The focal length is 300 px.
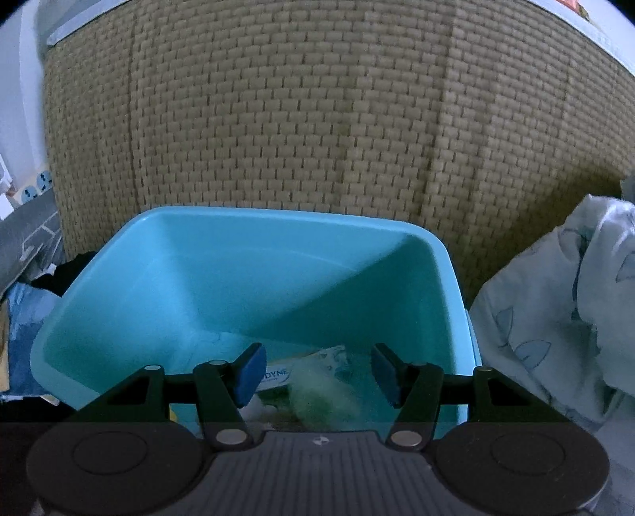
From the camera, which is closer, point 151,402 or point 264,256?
point 151,402

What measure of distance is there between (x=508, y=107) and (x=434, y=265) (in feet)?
0.678

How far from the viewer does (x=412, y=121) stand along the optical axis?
0.242 m

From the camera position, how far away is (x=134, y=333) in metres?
0.216

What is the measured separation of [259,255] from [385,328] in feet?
0.407

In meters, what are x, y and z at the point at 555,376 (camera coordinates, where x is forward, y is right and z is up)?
(0.180, 0.199, -0.079)

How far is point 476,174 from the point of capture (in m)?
0.256

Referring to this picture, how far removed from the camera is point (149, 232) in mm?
223

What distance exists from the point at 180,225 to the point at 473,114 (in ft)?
0.956

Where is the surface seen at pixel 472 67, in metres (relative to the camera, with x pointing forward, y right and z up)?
(0.198, 0.147, 0.205)

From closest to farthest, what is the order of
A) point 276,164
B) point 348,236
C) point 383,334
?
point 348,236 < point 383,334 < point 276,164

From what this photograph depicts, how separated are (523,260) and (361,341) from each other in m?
0.168

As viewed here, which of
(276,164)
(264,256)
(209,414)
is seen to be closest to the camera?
(209,414)

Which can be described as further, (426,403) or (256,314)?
(256,314)

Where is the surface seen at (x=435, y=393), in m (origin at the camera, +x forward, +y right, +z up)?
(0.075, 0.034, -0.032)

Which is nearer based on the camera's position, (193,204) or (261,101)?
(261,101)

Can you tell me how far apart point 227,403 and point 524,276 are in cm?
24.1

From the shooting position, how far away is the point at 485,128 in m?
0.231

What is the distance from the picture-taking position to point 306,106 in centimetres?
24.5

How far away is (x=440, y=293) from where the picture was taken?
160 millimetres

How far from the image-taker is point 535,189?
0.254 m

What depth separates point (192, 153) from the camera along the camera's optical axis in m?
0.278

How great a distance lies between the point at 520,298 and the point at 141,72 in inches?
17.26
